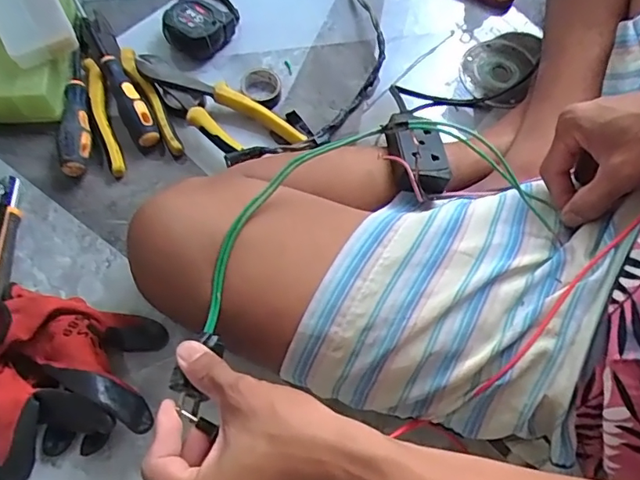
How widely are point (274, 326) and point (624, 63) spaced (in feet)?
1.242

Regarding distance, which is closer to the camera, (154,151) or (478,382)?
(478,382)

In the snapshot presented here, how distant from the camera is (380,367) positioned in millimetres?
352

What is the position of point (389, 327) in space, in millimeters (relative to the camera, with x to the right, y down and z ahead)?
(47, 60, 346)

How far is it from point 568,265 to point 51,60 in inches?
20.11

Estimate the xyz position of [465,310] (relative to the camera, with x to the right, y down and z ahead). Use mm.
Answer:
(100, 49, 352)

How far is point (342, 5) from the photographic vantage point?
0.631 meters

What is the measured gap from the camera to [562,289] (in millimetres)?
353

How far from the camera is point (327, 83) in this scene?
575mm

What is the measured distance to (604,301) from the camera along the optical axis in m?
0.345

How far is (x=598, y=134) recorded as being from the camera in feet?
1.154

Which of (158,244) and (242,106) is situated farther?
(242,106)

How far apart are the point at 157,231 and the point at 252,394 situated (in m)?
0.146

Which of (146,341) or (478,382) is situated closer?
(478,382)

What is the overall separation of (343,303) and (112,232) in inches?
10.68

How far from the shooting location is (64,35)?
0.502 m

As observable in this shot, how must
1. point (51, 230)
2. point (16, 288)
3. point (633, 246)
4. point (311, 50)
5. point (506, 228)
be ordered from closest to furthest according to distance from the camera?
point (633, 246)
point (506, 228)
point (16, 288)
point (51, 230)
point (311, 50)

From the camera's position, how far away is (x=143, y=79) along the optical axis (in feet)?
1.733

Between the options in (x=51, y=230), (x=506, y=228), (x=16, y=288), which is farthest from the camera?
(x=51, y=230)

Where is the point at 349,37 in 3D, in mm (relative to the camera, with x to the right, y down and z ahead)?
(35, -243, 611)

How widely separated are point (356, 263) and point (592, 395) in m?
0.181

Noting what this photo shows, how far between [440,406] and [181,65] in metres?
0.441

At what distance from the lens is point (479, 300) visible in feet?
1.162
